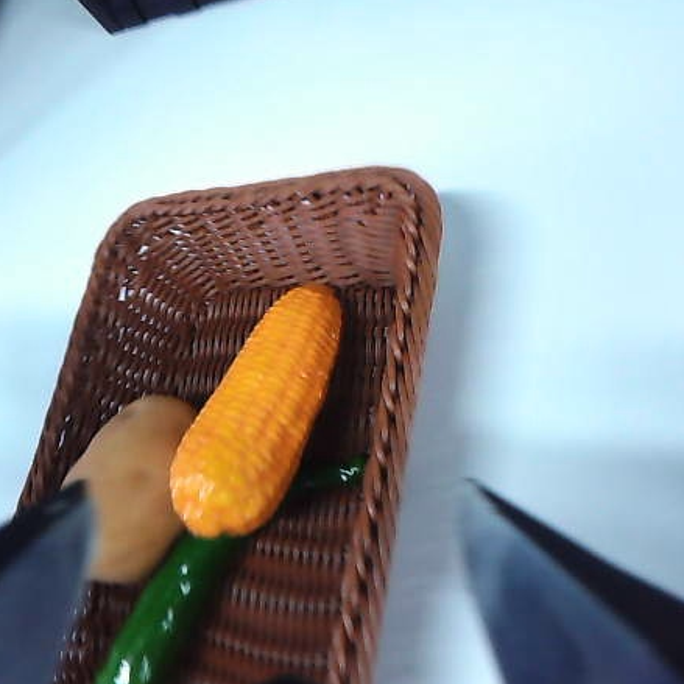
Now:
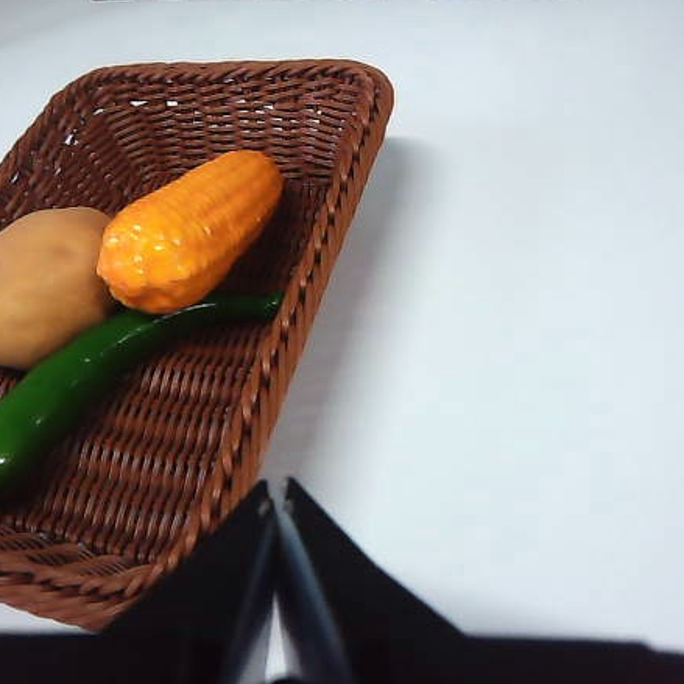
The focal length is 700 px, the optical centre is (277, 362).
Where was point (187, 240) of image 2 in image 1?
[248, 479]
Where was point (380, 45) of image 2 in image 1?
[429, 43]
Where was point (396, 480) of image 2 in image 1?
hidden
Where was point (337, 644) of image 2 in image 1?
on the gripper
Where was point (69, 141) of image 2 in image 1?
[123, 294]
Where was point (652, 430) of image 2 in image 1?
out of view
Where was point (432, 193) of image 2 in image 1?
[512, 271]
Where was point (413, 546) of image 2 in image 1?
out of view
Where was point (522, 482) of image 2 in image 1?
hidden
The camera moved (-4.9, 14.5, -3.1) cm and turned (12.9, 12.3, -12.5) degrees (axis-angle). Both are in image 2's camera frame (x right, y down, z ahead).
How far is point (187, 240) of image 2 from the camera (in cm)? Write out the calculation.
In image 1: (248, 479)
Lens distortion: small
Without the rotation = (248, 479) rotated by (-12.9, -12.3, 12.5) degrees = (41, 630)
Parallax in y = 630 - 240 = 390 px
Pixels from centre = 630 - 362 = 268 px
Depth = (focal length * move down - pixels from centre * move ahead) / parallax = (700 * 14.5 - 268 * (-3.1)) / 390 = (10150 - (-830.8)) / 390 = 10980.8 / 390 = 28.2 cm
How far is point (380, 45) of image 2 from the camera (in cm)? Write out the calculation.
In image 1: (429, 43)
Lens distortion: small
Without the rotation = (429, 43) rotated by (-12.9, -12.3, 12.5) degrees = (315, 244)
Parallax in y = 244 - 45 = 199 px
Pixels from centre = 244 - 362 = -118 px
Depth = (focal length * move down - pixels from centre * move ahead) / parallax = (700 * 14.5 - (-118) * (-3.1)) / 199 = (10150 - 365.8) / 199 = 9784.2 / 199 = 49.2 cm
